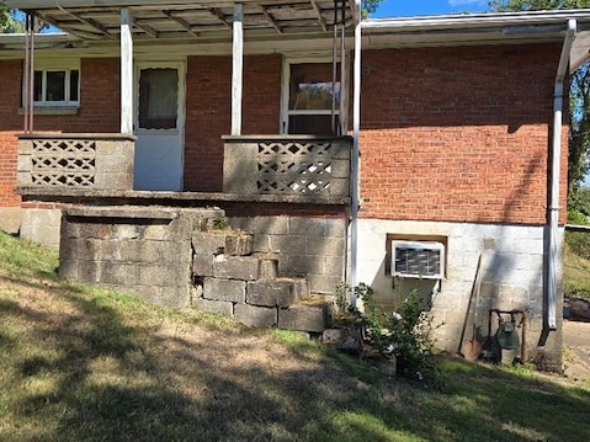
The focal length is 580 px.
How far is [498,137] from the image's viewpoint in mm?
8568

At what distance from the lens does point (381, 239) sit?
896 centimetres

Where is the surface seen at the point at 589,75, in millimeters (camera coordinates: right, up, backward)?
(12140, 6010, -24137)

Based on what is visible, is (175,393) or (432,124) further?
(432,124)

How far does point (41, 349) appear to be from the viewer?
4.37 meters

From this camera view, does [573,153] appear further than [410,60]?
Yes

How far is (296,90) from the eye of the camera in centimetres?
937

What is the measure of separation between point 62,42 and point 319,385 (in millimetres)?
7613

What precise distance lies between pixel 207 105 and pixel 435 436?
684cm

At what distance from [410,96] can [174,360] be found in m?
5.76

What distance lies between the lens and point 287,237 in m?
7.26

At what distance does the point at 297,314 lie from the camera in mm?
6134

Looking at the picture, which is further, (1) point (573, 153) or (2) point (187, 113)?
(1) point (573, 153)

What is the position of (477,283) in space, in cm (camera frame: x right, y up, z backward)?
(268, -92, -867)

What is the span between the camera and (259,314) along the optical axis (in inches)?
243

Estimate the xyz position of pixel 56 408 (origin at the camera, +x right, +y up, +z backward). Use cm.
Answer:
(-149, -116, -359)

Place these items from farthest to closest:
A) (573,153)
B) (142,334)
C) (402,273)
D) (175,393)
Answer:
1. (573,153)
2. (402,273)
3. (142,334)
4. (175,393)

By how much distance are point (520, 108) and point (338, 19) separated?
117 inches

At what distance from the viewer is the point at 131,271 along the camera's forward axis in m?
6.30

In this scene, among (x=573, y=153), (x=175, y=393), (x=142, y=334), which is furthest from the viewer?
(x=573, y=153)

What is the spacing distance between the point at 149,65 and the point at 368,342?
6212 millimetres

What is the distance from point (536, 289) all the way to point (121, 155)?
6182 mm

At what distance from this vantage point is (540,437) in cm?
462
